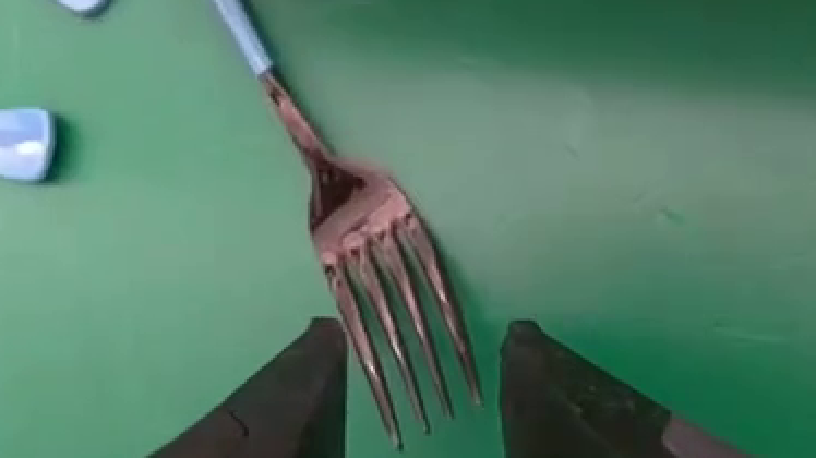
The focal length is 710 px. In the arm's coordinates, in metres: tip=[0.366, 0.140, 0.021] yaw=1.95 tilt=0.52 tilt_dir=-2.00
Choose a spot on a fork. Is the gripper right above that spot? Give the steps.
Fork: pixel (369, 236)
Where the gripper would land: (461, 322)
Error right in the image ≈ -0.018 m
Error up in the image ≈ 0.016 m
Image right, in the arm's axes = (cos(yaw), sin(yaw)) = (cos(1.95), sin(1.95)) = (-0.370, 0.929)
Image up, in the arm's axes = (-sin(yaw), cos(yaw)) = (-0.929, -0.370)
Move = error right * image right + error up * image up = -0.018 * (-0.370, 0.929) + 0.016 * (-0.929, -0.370) = (-0.008, -0.023) m
New position = tip + move = (0.366, 0.140) + (-0.008, -0.023) = (0.358, 0.117) m
Length of the move = sqrt((-0.008)^2 + (-0.023)^2) = 0.024 m
Lined up (within 0.02 m)? 0.024 >= 0.02, so no
